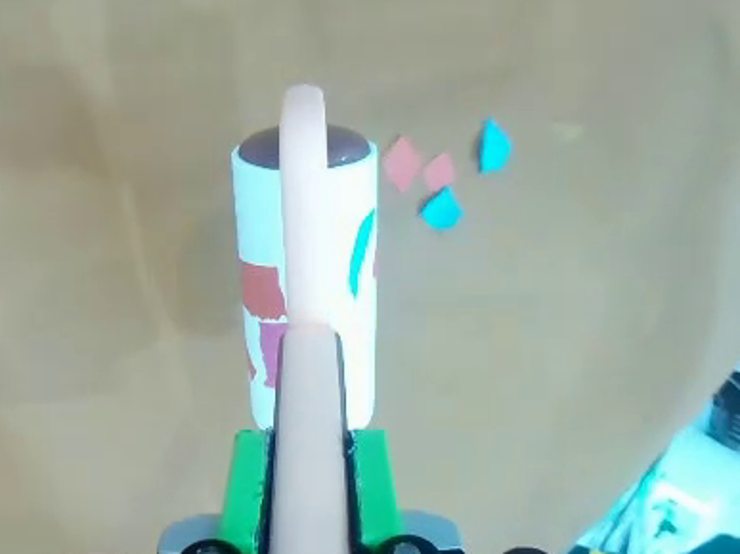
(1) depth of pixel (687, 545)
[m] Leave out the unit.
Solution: 0.920
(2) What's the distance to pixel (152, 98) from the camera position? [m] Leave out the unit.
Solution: 0.255
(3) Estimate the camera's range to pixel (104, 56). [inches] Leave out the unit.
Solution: 9.4
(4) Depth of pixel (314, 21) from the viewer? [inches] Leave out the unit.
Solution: 11.6
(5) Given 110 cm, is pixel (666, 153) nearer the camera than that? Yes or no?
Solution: Yes
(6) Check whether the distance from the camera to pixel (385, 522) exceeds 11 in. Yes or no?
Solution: No
